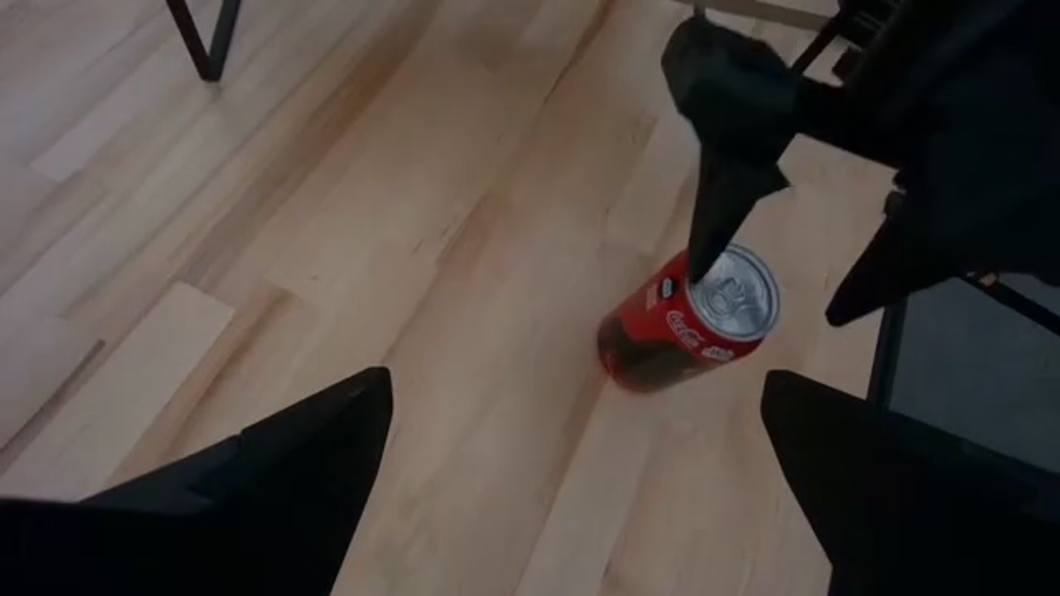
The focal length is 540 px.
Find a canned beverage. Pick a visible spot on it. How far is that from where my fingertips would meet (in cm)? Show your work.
Where the fingertips would meet: pixel (583, 396), depth ≈ 11.0 cm
Canned beverage: pixel (683, 328), depth ≈ 27.4 cm
Ahead = object depth − fingertip depth = 27.4 − 11.0 = 16.4 cm
Right of the fingertips ≈ 6.6 cm
Down from the fingertips ≈ -0.6 cm
Straight-line distance = √(ahead² + right² + down²) = √(16.4² + 6.6² + (-0.6)²) = 17.7 cm
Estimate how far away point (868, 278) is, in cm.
24.7
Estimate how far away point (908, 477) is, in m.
0.071
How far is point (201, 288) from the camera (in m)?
0.334
